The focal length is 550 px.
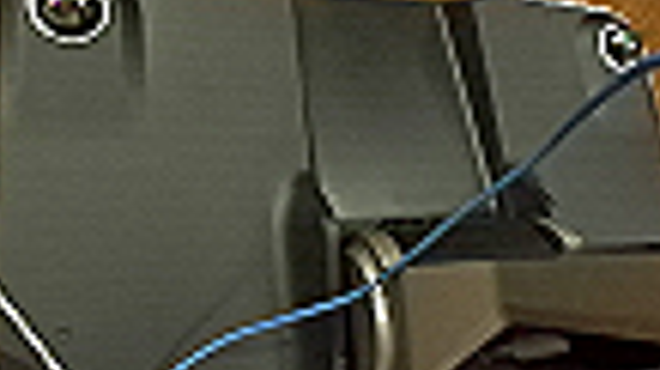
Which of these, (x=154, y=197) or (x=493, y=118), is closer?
(x=154, y=197)

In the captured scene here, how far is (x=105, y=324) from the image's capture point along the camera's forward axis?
38.2 centimetres

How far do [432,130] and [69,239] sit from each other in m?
0.323

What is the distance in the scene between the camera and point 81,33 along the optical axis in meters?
0.412

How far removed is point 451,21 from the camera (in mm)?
569

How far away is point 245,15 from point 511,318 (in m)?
0.318

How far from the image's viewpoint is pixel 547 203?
1.695 ft

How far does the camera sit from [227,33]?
45.1cm

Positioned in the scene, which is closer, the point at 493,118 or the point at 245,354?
the point at 245,354

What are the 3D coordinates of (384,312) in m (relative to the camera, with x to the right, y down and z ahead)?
(0.035, 0.080, 0.344)

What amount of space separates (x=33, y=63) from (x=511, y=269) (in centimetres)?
35.1

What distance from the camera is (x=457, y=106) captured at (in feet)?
1.798

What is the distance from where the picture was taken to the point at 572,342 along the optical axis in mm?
303

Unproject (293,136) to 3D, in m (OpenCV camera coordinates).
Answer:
(-0.028, -0.039, 0.443)

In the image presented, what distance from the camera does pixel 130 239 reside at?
1.308ft

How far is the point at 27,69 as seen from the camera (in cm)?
40.2

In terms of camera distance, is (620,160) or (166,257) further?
(620,160)

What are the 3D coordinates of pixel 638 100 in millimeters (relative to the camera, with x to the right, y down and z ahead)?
(349, -96, 592)

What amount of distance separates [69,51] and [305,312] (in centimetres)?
25.3

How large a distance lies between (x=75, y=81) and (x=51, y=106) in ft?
0.078

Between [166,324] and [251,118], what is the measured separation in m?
0.164
